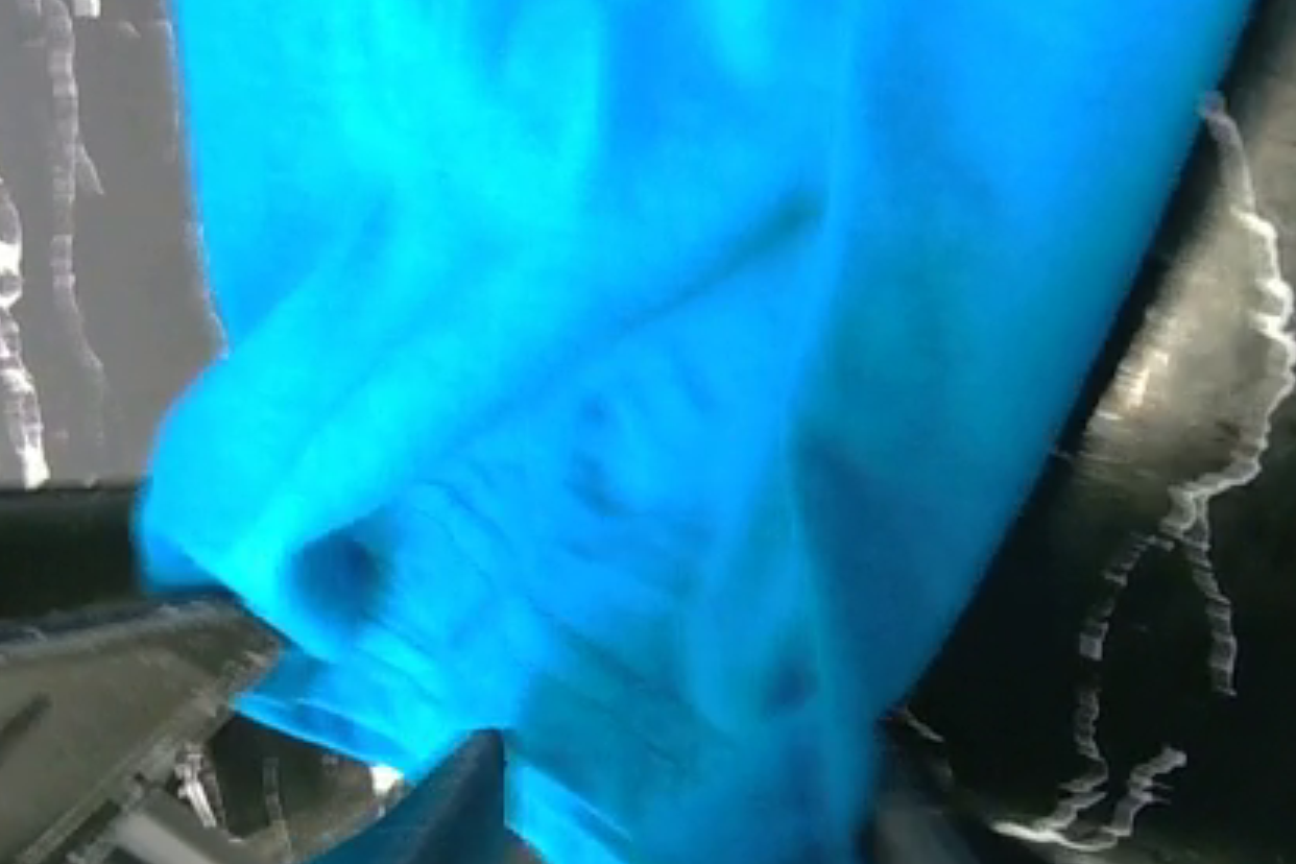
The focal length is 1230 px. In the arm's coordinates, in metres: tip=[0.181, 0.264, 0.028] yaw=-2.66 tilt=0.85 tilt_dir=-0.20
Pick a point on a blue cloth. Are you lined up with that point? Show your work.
Blue cloth: at (684, 201)
Spot straight below the gripper: (685, 759)
Gap right in the picture ≈ -0.001 m
Gap up in the picture ≈ 0.065 m
Picture right, in the arm's axes = (cos(yaw), sin(yaw)) = (cos(-2.66), sin(-2.66)) = (-0.886, -0.463)
Picture up, in the arm's axes = (-sin(yaw), cos(yaw)) = (0.463, -0.886)
Move = gap right × picture right + gap up × picture up = -0.001 × (-0.886, -0.463) + 0.065 × (0.463, -0.886) = (0.031, -0.057) m
Goal = tip + move = (0.181, 0.264) + (0.031, -0.057) = (0.212, 0.207) m
Length of the move = √(0.031² + (-0.057)²) = 0.065 m
Lined up (within 0.02 m)? 0.065 ≥ 0.02, so no
